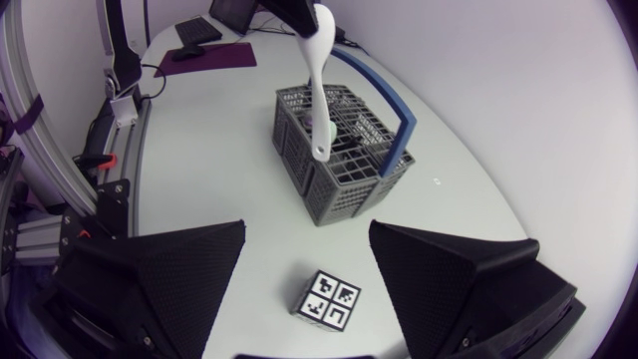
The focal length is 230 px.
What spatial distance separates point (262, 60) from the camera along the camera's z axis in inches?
28.06

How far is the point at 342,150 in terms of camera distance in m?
0.31

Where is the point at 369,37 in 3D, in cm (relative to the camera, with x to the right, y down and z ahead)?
(28.2, -62.0, 92.3)

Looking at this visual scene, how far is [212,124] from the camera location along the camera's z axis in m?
0.46

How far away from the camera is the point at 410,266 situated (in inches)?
2.68

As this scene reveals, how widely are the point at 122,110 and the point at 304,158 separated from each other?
1.327 feet

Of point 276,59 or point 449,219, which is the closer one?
point 449,219

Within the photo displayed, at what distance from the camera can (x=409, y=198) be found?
1.408 feet

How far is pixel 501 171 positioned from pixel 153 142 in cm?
94.3

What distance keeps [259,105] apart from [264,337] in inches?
19.10

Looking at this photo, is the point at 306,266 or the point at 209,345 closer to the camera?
the point at 209,345

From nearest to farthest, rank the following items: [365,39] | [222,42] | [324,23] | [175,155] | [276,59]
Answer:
[324,23], [175,155], [276,59], [222,42], [365,39]

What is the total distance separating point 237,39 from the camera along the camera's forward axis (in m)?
0.83

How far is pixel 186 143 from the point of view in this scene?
0.41m

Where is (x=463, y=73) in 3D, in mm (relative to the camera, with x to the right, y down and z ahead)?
(502, -311, 572)

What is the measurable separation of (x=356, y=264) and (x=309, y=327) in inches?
4.78

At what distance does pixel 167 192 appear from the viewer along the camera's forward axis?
333 millimetres

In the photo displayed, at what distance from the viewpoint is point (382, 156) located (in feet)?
1.03

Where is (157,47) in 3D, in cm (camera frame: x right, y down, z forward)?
(-66.5, -52.5, 71.7)

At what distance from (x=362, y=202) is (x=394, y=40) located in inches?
31.42

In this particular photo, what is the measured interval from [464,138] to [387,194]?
483 millimetres

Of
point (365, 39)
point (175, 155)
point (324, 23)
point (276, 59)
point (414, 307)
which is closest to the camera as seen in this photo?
point (414, 307)

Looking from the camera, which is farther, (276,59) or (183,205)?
(276,59)
